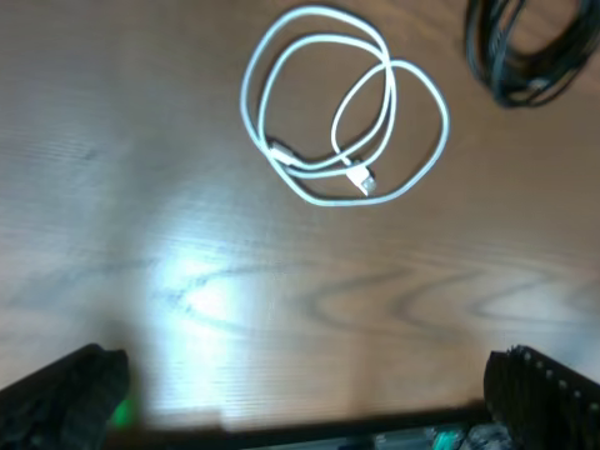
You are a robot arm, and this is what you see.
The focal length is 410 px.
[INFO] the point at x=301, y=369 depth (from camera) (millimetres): 394
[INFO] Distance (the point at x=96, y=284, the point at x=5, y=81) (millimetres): 140
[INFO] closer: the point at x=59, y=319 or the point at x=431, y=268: point at x=59, y=319
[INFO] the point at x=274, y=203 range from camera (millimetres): 301
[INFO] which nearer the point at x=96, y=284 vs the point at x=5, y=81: point at x=5, y=81
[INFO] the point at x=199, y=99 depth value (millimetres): 253
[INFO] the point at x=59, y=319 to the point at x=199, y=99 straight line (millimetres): 190
